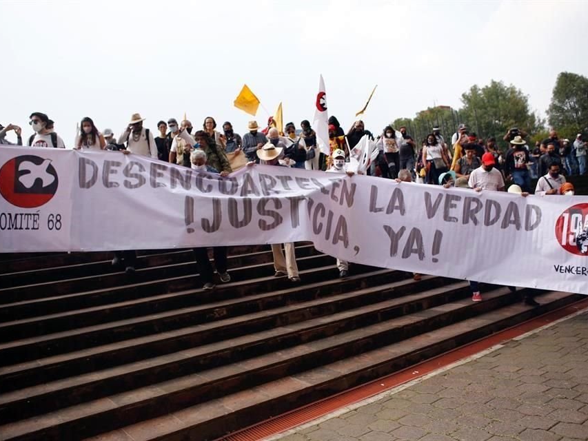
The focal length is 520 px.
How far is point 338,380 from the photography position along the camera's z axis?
5.75 meters

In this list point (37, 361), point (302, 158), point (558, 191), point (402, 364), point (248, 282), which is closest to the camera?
point (37, 361)

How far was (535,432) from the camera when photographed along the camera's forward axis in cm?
442

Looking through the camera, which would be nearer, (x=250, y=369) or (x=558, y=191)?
(x=250, y=369)

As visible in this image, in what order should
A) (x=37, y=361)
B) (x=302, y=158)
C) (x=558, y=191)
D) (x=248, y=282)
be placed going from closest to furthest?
(x=37, y=361)
(x=248, y=282)
(x=558, y=191)
(x=302, y=158)

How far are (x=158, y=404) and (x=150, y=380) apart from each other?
44 cm

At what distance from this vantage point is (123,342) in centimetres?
583

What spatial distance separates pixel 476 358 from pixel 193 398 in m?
3.60

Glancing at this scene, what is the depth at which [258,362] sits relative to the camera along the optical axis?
584 cm

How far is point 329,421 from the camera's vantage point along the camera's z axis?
504 cm

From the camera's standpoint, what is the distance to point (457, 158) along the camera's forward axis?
41.4 ft

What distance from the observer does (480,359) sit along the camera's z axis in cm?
650

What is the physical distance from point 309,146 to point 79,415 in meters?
8.55

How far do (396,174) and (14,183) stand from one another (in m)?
10.2

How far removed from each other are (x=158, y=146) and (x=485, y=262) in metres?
7.38

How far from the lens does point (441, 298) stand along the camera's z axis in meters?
8.34

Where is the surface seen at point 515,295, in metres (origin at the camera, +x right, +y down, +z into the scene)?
(3.79, 1.28, 8.84)

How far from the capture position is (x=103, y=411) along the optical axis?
4.61m

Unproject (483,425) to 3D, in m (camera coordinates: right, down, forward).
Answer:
(1.71, 1.85, 4.65)

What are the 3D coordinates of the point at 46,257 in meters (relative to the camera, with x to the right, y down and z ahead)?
(-3.59, 0.54, 7.58)

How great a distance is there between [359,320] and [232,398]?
8.12ft

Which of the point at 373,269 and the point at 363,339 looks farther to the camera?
the point at 373,269

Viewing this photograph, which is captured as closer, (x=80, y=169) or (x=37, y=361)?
(x=37, y=361)
